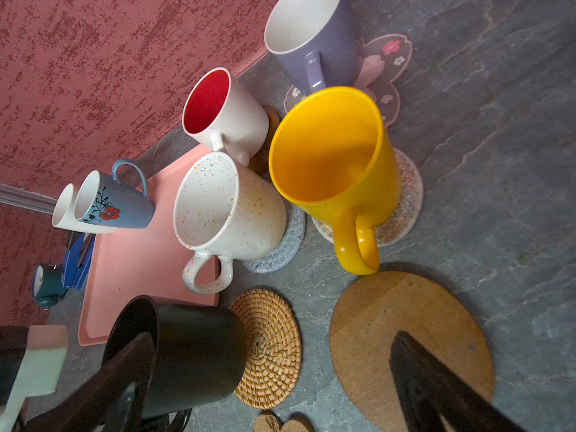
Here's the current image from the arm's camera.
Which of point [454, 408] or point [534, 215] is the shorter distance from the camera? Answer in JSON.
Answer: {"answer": "point [454, 408]"}
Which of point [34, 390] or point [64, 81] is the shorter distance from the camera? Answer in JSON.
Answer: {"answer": "point [34, 390]"}
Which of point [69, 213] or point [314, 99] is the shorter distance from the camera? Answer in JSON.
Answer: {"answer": "point [314, 99]"}
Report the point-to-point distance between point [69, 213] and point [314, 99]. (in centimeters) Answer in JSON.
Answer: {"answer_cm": 48.3}
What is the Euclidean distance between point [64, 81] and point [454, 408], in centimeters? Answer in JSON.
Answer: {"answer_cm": 61.1}
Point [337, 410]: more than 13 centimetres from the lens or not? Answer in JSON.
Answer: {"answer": true}
